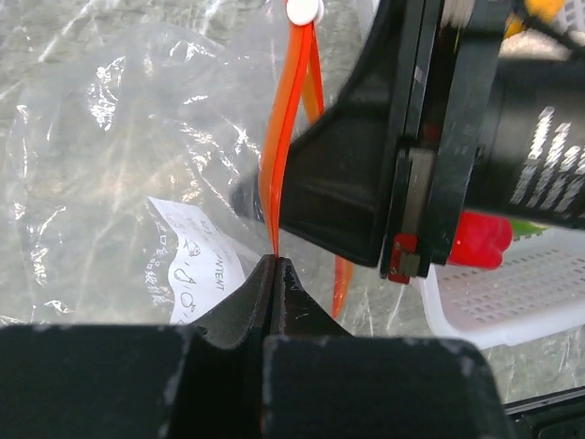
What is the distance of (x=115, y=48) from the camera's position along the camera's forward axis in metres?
0.309

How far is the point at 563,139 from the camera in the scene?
105 mm

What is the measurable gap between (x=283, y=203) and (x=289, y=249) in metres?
0.179

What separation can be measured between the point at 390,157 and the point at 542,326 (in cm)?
24.6

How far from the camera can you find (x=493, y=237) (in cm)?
31.0

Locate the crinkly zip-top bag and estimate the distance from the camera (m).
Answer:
(116, 163), 0.309 m

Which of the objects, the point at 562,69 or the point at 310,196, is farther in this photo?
the point at 310,196

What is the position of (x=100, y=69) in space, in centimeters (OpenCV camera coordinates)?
(-16.1, -12.6, 30.6)

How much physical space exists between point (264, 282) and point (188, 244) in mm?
227

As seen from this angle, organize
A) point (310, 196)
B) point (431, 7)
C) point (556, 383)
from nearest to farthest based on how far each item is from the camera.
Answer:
point (431, 7), point (310, 196), point (556, 383)

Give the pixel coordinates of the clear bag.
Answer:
(116, 135)

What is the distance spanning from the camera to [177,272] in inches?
12.61

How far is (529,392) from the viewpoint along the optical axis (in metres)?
0.408

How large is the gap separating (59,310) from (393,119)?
30.8cm

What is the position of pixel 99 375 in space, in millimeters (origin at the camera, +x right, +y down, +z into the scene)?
(-16, 13, 31)

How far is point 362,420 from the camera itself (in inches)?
1.13

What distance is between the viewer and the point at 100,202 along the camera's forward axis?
307 mm

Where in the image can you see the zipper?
(290,116)

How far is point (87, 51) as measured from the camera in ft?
0.997

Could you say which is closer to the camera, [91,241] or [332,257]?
[91,241]
